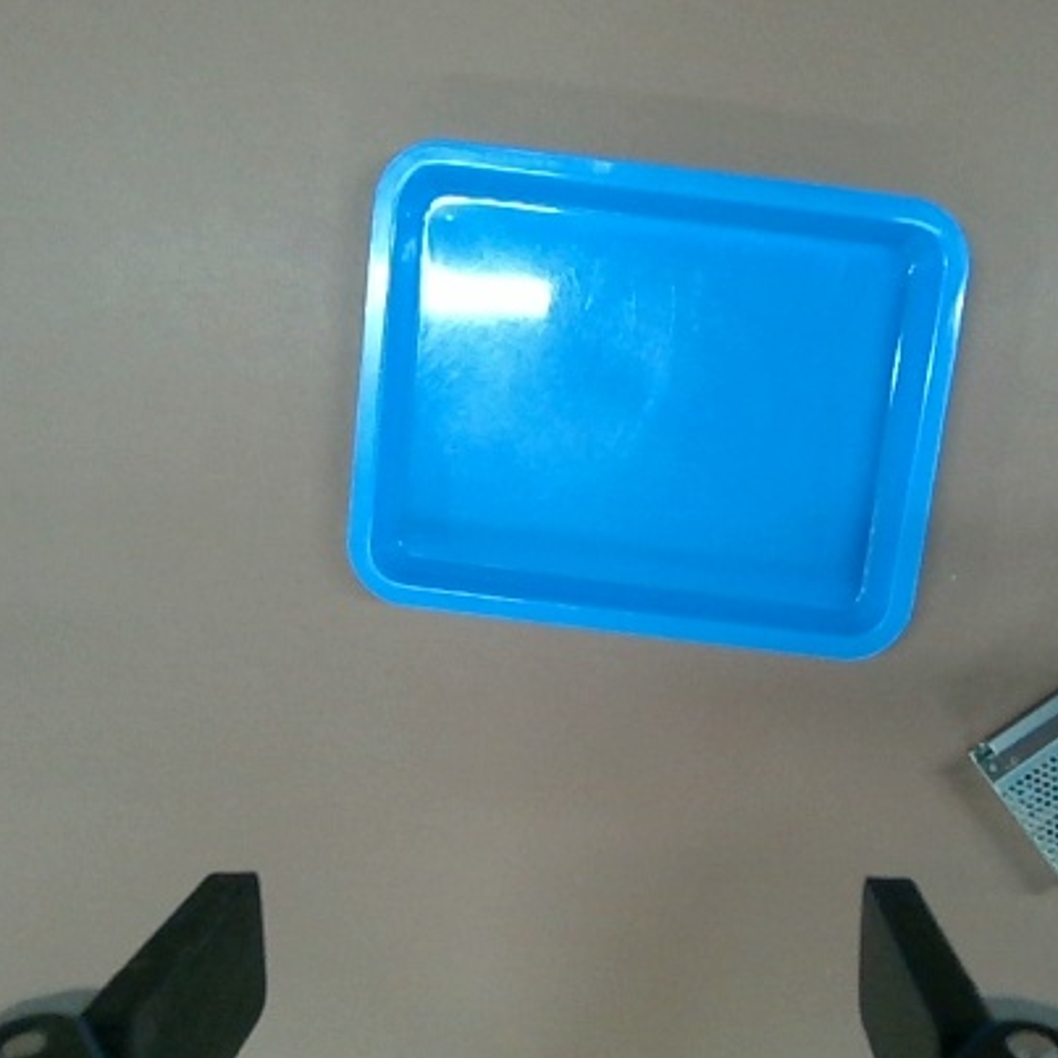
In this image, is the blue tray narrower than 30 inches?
yes
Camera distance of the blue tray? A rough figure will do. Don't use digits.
twenty-four inches
